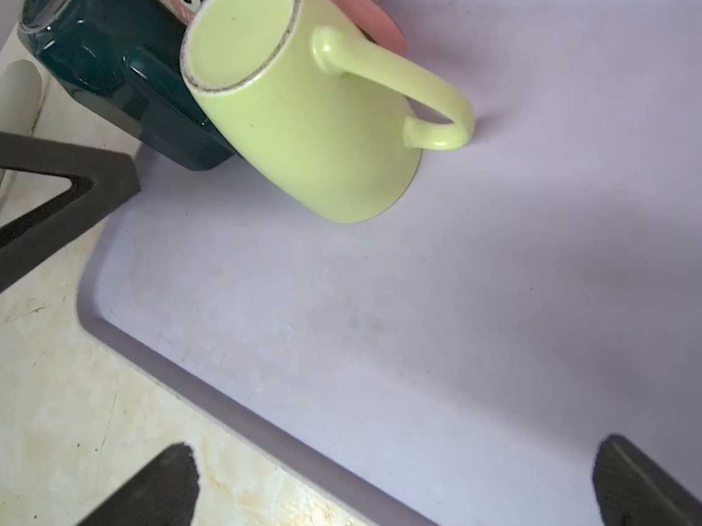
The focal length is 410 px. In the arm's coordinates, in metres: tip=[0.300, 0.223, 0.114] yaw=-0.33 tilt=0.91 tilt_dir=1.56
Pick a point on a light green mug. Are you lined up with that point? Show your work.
Light green mug: at (289, 80)
Spot straight below the gripper: (483, 440)
Offset right in the picture ≈ -0.044 m
Offset up in the picture ≈ 0.116 m
Picture right, in the arm's axes = (cos(yaw), sin(yaw)) = (cos(-0.33), sin(-0.33)) = (0.946, -0.324)
Picture up, in the arm's axes = (-sin(yaw), cos(yaw)) = (0.324, 0.946)
Move = offset right · picture right + offset up · picture up = -0.044 · (0.946, -0.324) + 0.116 · (0.324, 0.946) = (-0.004, 0.124) m
Goal = tip + move = (0.300, 0.223) + (-0.004, 0.124) = (0.296, 0.347) m
Distance to move = √((-0.004)² + 0.124²) = 0.124 m
Lined up (within 0.02 m)? 0.124 ≥ 0.02, so no
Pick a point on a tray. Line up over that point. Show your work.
Tray: at (429, 349)
Spot straight below the gripper: (483, 440)
Offset right in the picture ≈ -0.023 m
Offset up in the picture ≈ 0.036 m
Picture right, in the arm's axes = (cos(yaw), sin(yaw)) = (cos(-0.33), sin(-0.33)) = (0.946, -0.324)
Picture up, in the arm's axes = (-sin(yaw), cos(yaw)) = (0.324, 0.946)
Move = offset right · picture right + offset up · picture up = -0.023 · (0.946, -0.324) + 0.036 · (0.324, 0.946) = (-0.010, 0.042) m
Goal = tip + move = (0.300, 0.223) + (-0.010, 0.042) = (0.290, 0.265) m
Distance to move = √((-0.010)² + 0.042²) = 0.043 m
Lined up already (within 0.02 m)? 0.043 ≥ 0.02, so no
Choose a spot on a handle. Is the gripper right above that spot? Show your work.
Handle: at (343, 54)
Spot straight below the gripper: (483, 440)
Offset right in the picture ≈ -0.025 m
Offset up in the picture ≈ 0.125 m
Picture right, in the arm's axes = (cos(yaw), sin(yaw)) = (cos(-0.33), sin(-0.33)) = (0.946, -0.324)
Picture up, in the arm's axes = (-sin(yaw), cos(yaw)) = (0.324, 0.946)
Move = offset right · picture right + offset up · picture up = -0.025 · (0.946, -0.324) + 0.125 · (0.324, 0.946) = (0.017, 0.126) m
Goal = tip + move = (0.300, 0.223) + (0.017, 0.126) = (0.317, 0.349) m
Distance to move = √(0.017² + 0.126²) = 0.127 m
Lined up (within 0.02 m)? 0.127 ≥ 0.02, so no
